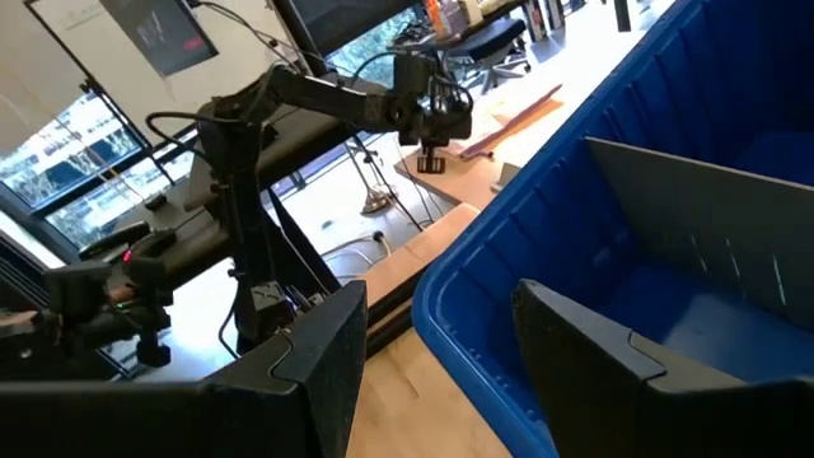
[request] Self-check: in my camera frame, up or down to aim at the bin at (705, 97)? Answer in a sentence.
[reply] For pointing at the bin at (705, 97), the required shift in the wrist image is up.
[request] How far does the arm still need to advance before the fingertips are even with the grey divider at (721, 220)? Answer in a sentence.
[reply] Along the tool axis, the grey divider at (721, 220) sits beyond the tool tip by 190 millimeters.
[request] The grey divider at (721, 220) right of the gripper?
[reply] yes
